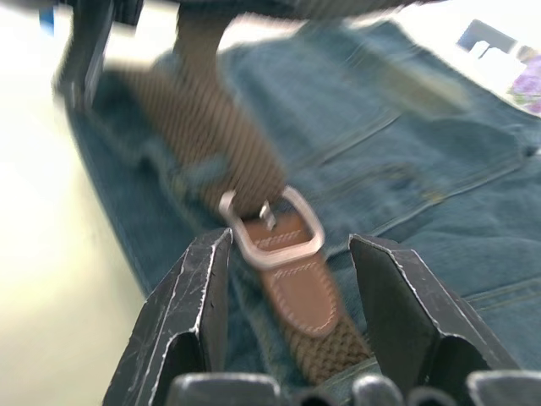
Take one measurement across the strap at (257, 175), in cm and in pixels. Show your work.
Real span ≈ 15.8 cm
Edge pixels: (175, 42), (367, 355)
Span in the image = sqrt((367 - 175)^2 + (355 - 42)^2) = 367 px
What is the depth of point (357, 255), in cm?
9.9
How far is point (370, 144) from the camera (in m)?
0.261
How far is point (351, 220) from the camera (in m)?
0.198
